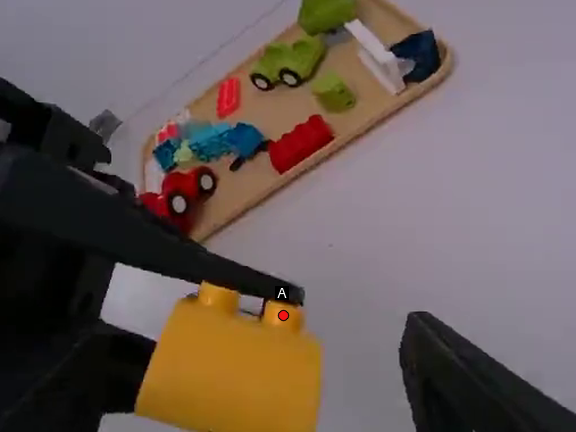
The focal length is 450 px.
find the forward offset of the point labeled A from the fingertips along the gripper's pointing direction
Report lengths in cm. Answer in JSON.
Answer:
{"estimate_cm": 0.5}
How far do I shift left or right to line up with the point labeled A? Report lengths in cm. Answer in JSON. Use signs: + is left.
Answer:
{"left_cm": -0.6}
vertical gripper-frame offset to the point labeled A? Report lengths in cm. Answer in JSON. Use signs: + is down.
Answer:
{"down_cm": -0.2}
